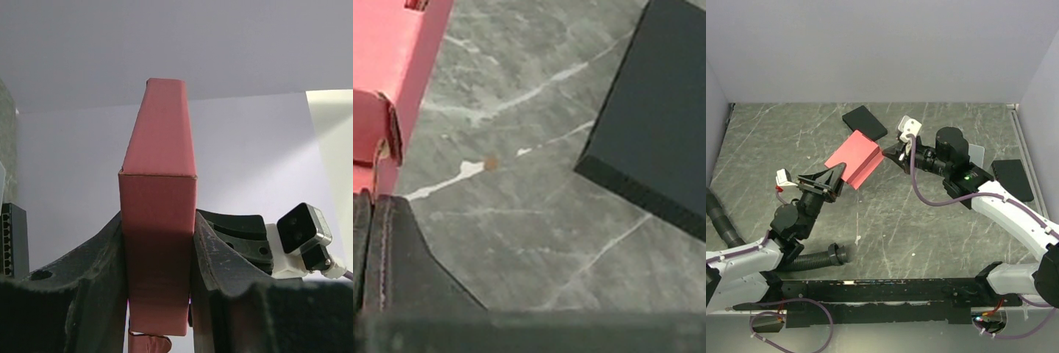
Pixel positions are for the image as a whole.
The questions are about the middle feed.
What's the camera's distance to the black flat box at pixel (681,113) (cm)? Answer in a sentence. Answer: Relative to the camera, the black flat box at pixel (681,113) sits at a depth of 50 cm.
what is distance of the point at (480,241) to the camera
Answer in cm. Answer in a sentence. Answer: The distance between the lens and the point at (480,241) is 44 cm.
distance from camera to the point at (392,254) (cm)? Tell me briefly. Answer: The camera depth at the point at (392,254) is 11 cm.
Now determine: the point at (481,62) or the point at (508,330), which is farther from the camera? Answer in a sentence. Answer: As for the point at (481,62) and the point at (508,330), the farther away is the point at (481,62).
